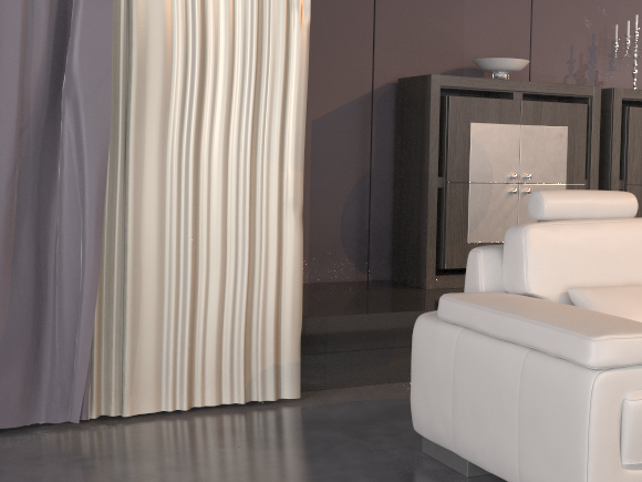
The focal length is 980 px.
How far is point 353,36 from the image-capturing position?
16.6ft

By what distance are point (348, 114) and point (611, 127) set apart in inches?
58.3

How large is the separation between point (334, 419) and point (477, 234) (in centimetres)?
171

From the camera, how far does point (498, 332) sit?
8.87 feet

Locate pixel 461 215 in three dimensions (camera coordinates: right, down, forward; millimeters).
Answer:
(710, -129, 4931)

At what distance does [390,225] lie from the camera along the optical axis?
524cm

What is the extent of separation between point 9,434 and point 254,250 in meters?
1.04

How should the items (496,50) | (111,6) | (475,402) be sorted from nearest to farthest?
(475,402), (111,6), (496,50)

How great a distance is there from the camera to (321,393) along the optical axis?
13.1 feet

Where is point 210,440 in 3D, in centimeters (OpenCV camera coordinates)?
(-36, 66, 333)

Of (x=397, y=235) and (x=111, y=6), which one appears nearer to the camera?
(x=111, y=6)

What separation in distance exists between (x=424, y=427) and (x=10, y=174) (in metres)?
1.55

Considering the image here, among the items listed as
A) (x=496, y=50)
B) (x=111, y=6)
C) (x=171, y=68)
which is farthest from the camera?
(x=496, y=50)

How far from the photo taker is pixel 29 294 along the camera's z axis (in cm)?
336

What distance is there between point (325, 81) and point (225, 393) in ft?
6.33

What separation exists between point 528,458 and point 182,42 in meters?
1.91

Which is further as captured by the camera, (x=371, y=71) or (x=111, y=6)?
(x=371, y=71)

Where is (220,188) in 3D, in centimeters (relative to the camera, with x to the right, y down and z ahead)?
(-37, -19, 365)

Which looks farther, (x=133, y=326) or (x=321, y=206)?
(x=321, y=206)

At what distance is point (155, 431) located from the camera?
344 centimetres

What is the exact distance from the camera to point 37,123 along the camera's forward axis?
130 inches

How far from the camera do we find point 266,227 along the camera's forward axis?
3.73 m

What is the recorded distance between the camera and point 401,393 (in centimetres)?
399
